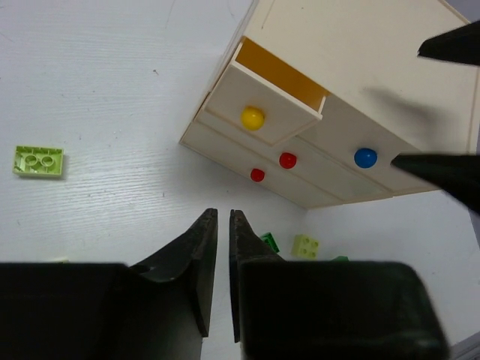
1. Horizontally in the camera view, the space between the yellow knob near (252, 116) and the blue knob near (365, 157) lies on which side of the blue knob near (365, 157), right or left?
left
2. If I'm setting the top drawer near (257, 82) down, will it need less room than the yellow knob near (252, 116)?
no
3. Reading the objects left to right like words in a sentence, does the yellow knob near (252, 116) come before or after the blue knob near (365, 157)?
before
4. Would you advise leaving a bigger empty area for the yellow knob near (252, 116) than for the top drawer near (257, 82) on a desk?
no
